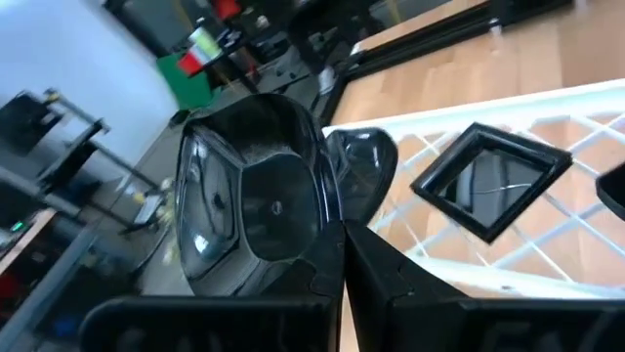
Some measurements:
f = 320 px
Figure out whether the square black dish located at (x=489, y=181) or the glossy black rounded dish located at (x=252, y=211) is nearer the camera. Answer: glossy black rounded dish
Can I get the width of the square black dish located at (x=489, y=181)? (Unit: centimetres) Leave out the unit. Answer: 6.4
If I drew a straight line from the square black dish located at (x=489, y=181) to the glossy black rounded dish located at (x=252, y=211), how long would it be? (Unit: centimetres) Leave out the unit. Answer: 14.1
